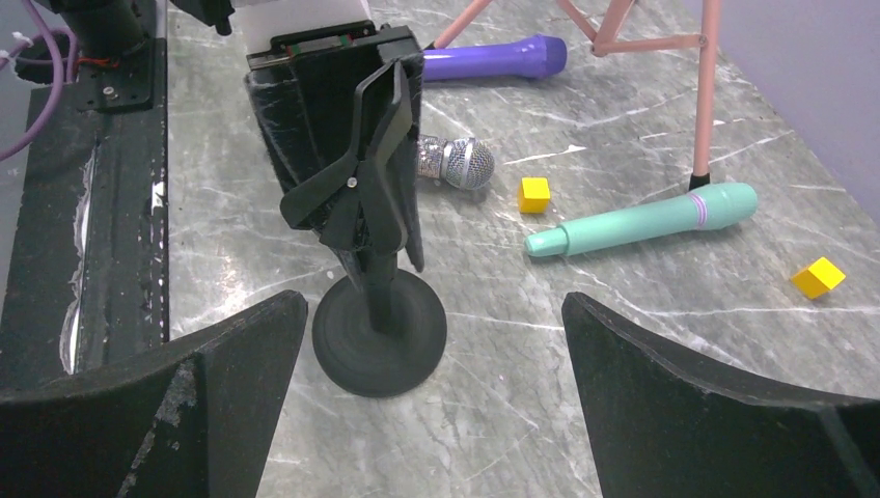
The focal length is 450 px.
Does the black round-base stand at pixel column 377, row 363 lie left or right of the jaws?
From what I can see, left.

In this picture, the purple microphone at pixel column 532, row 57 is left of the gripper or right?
Right, no doubt.

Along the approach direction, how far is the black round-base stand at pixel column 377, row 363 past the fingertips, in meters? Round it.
Approx. 0.08 meters.

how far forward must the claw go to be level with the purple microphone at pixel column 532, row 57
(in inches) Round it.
Still 16 inches.

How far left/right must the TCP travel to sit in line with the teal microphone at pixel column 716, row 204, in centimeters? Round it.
Best guess: 26 centimeters right.

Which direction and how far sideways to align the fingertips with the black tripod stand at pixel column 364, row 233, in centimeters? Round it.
It's 3 centimeters left.

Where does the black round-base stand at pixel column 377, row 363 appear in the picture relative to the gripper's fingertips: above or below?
The black round-base stand at pixel column 377, row 363 appears below the gripper's fingertips in the picture.

